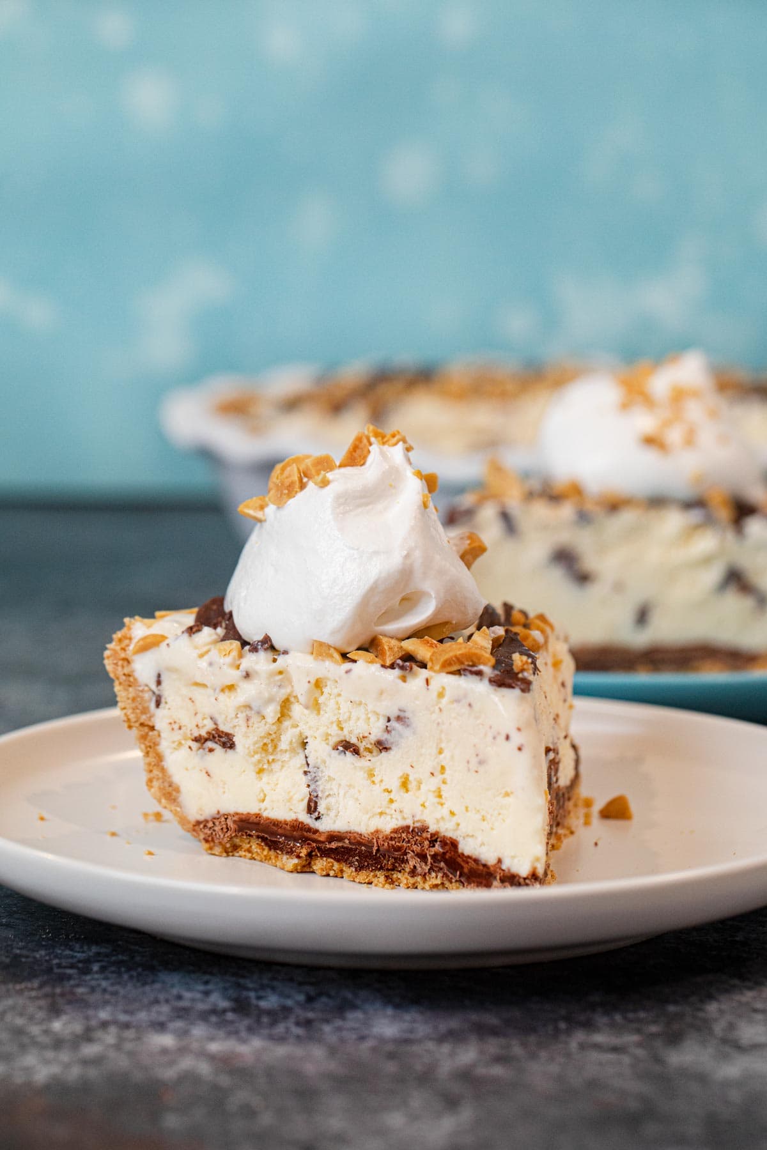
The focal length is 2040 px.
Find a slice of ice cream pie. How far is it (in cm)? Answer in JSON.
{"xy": [358, 691], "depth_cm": 43.6}
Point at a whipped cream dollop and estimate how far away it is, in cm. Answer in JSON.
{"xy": [352, 563], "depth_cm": 43.9}
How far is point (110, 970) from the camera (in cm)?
39.7
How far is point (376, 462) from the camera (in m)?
0.458
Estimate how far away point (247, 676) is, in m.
0.447
